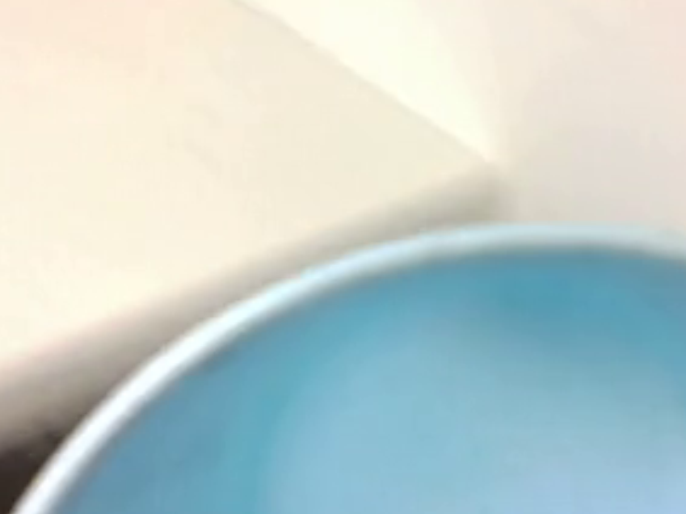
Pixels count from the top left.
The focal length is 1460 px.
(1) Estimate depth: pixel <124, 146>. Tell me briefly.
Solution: About 776 mm from the camera.
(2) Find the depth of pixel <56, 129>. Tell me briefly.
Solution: The camera is 791 mm from pixel <56, 129>.
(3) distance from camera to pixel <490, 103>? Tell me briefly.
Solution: I'd say 680 mm.
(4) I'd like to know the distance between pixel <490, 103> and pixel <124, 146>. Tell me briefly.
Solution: They're about 209 mm apart.
